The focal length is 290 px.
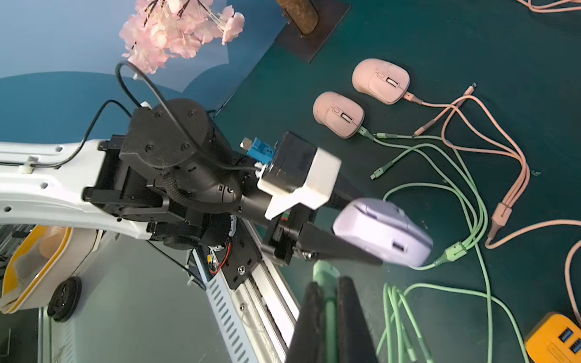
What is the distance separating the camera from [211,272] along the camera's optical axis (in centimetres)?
57.1

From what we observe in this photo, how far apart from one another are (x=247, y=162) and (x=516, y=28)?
0.431m

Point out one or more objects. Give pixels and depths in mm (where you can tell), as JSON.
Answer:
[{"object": "lilac mouse", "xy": [383, 228], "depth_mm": 204}, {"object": "green cable", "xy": [326, 274]}]

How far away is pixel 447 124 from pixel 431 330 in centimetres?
24.8

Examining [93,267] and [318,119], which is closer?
[318,119]

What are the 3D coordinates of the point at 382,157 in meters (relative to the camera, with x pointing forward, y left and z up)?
(0.445, -0.146, 0.037)

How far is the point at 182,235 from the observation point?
479 mm

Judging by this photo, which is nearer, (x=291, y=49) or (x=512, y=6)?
(x=512, y=6)

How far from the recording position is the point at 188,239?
50.6cm

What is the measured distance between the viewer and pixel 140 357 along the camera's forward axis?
0.616 m

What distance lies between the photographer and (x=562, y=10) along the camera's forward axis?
34.0 centimetres

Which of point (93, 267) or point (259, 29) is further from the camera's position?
point (93, 267)

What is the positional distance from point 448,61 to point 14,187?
55.5 centimetres

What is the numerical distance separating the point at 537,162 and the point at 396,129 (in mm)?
185

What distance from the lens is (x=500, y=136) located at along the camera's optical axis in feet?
1.171

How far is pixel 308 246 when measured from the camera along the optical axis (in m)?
0.257

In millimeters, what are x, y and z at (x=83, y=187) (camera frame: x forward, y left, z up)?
(301, 190, -2)

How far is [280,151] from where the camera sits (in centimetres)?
21.0
